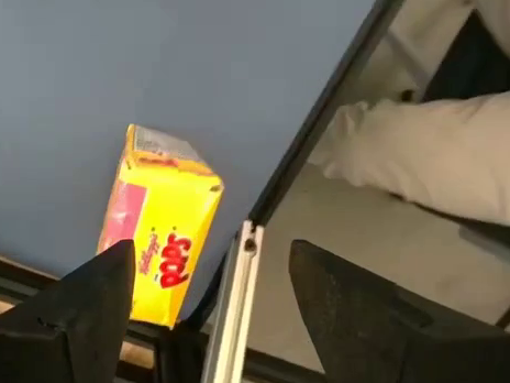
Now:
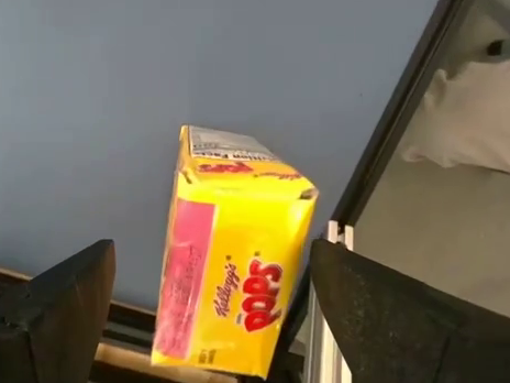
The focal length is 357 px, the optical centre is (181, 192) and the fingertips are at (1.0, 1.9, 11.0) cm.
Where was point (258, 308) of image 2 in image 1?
[171, 270]
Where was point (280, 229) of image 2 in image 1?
[194, 211]
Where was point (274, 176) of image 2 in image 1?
[194, 173]
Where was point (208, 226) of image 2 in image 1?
[140, 203]
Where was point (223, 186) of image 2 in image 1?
[155, 175]
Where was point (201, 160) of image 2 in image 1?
[141, 154]
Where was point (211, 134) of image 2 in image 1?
[153, 135]
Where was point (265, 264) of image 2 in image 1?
[179, 237]
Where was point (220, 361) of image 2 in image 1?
[138, 311]
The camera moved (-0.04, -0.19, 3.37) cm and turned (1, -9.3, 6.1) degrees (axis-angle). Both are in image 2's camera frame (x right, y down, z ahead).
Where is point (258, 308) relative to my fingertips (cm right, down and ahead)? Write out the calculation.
In image 1: (171, 270)
Lens distortion: small
Without the rotation = (171, 270) rotated by (-1, 9.3, -6.1) degrees = (238, 275)
Parallax in y = 275 - 308 = -33 px
Pixels from centre = 275 - 192 = 83 px
Depth = (focal length * move down - pixels from centre * move ahead) / parallax = (357 * (-0.19) - 83 * 3.37) / (-33) = (-67.83 - 279.71) / (-33) = -347.54 / (-33) = 10.5 cm
Right of the camera = (x - centre x) * depth / focal length = (258 - 181) * 10.5 / 357 = 2.3 cm
Down from the camera = (y - centre y) * depth / focal length = (308 - 192) * 10.5 / 357 = 3.4 cm
From the fingertips = (right, down, depth) - fingertips = (2.3, 3.4, 10.5) - (1.0, 1.9, 11.0) = (1.3, 1.5, -0.5) cm
Between the fingers? maybe
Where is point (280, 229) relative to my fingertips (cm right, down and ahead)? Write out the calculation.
In image 1: (194, 211)
Lens distortion: small
Without the rotation = (194, 211) rotated by (-1, 9.3, -6.1) degrees = (255, 213)
Parallax in x = 255 - 280 = -25 px
Pixels from centre = 255 - 181 = 74 px
Depth = (focal length * move right - pixels from centre * move ahead) / parallax = (357 * (-0.04) - 74 * 3.37) / (-25) = (-14.28 - 249.38) / (-25) = -263.66 / (-25) = 10.5 cm
Right of the camera = (x - centre x) * depth / focal length = (280 - 181) * 10.5 / 357 = 2.9 cm
Down from the camera = (y - centre y) * depth / focal length = (229 - 192) * 10.5 / 357 = 1.1 cm
From the fingertips = (right, down, depth) - fingertips = (2.9, 1.1, 10.5) - (1.0, 1.9, 11.0) = (1.9, -0.8, -0.5) cm
Between the fingers? yes
